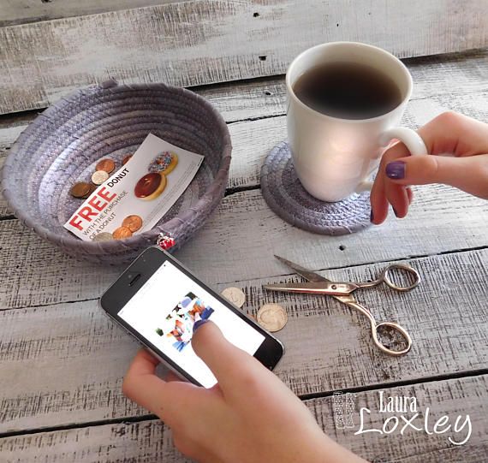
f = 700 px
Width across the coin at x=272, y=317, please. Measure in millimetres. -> 23 millimeters
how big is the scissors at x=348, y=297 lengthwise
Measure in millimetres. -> 118 millimeters
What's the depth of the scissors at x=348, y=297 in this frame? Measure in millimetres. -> 542 millimeters
